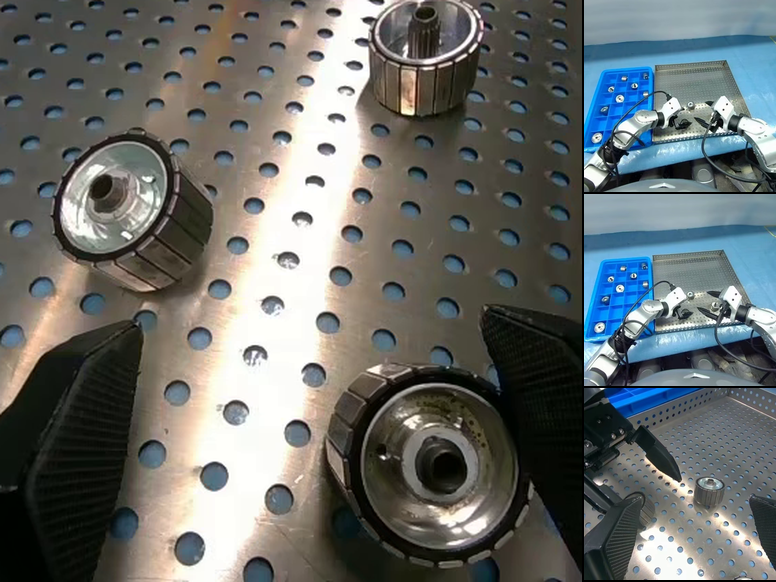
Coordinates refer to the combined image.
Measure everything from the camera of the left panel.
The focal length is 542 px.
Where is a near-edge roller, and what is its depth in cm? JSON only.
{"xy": [431, 464], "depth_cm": 9.3}
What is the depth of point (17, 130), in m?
0.17
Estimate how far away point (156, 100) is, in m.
0.18
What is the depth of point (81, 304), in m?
0.14
